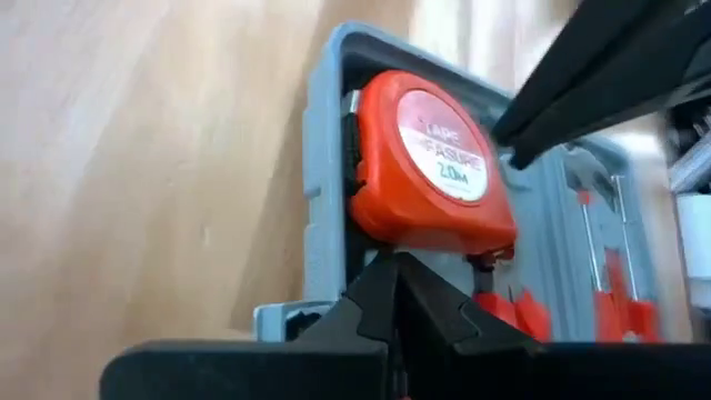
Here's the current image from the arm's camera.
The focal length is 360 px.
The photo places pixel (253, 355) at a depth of 3.5 cm.
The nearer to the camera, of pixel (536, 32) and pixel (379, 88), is pixel (379, 88).
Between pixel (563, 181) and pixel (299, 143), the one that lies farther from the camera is pixel (563, 181).
